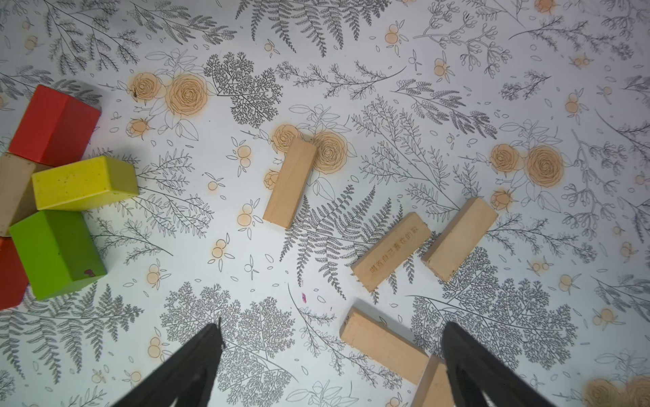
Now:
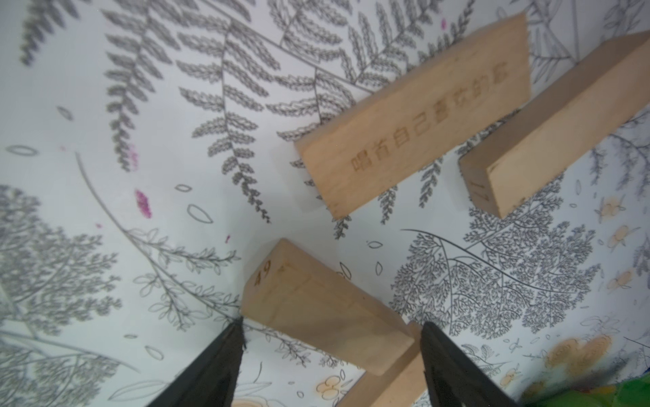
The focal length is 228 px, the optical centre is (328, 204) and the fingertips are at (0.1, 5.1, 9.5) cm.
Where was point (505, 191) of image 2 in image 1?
[441, 269]
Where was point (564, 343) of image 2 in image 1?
[594, 383]
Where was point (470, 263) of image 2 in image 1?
[454, 311]
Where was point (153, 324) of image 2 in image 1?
[304, 353]
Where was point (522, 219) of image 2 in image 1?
[475, 281]
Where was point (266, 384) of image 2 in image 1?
[356, 399]
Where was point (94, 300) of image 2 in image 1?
[286, 340]
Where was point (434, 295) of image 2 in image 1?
[440, 334]
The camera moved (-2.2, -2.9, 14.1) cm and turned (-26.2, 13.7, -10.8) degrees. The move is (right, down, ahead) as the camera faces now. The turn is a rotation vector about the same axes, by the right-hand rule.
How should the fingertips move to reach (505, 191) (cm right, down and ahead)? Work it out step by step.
Match in image 1: (441, 269)
Lens distortion: small
With the camera's turn undone = (441, 269) rotated by (26.2, -13.7, 10.8) degrees = (373, 175)
Parallax in x = 373 - 505 = -132 px
Pixels from centre = 373 - 328 = 45 px
Depth = (focal length * move right - pixels from centre * move ahead) / parallax = (228 * (-2.2) - 45 * 14.1) / (-132) = (-501.6 - 634.5) / (-132) = -1136.1 / (-132) = 8.6 cm
Right of the camera = (x - centre x) * depth / focal length = (505 - 328) * 8.6 / 228 = 6.7 cm
Down from the camera = (y - centre y) * depth / focal length = (191 - 204) * 8.6 / 228 = -0.5 cm
Offset = (right, down, depth) - fingertips = (6.7, -0.5, 8.6) - (0.1, 5.1, 9.5) = (6.6, -5.6, -0.9) cm
Would closing now pinch that exact spot? no
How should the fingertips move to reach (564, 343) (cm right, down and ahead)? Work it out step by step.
Match in image 1: (594, 383)
Lens distortion: small
With the camera's turn undone = (594, 383) rotated by (26.2, -13.7, 10.8) degrees = (441, 262)
Parallax in x = 441 - 564 = -123 px
Pixels from centre = 441 - 328 = 113 px
Depth = (focal length * move right - pixels from centre * move ahead) / parallax = (228 * (-2.2) - 113 * 14.1) / (-123) = (-501.6 - 1593.3) / (-123) = -2094.9 / (-123) = 17.0 cm
Right of the camera ~ 17.7 cm
Down from the camera ~ 9.7 cm
Offset = (right, down, depth) - fingertips = (17.7, 9.7, 17.0) - (0.1, 5.1, 9.5) = (17.6, 4.6, 7.5) cm
Would closing now pinch that exact spot? no
